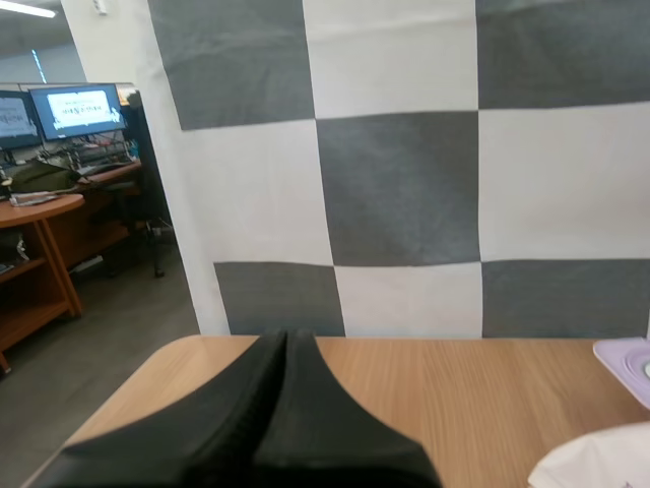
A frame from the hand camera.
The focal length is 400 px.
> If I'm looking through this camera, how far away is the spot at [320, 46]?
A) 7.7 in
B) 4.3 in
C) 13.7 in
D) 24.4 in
C)
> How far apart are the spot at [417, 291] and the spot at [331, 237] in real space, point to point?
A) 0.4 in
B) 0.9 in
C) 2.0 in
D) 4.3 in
D)
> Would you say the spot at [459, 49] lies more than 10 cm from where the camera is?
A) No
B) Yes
B)
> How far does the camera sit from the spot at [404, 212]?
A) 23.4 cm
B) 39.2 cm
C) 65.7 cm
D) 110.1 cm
B)
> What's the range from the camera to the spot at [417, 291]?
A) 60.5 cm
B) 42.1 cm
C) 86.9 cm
B)
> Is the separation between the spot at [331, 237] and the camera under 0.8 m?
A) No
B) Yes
B)
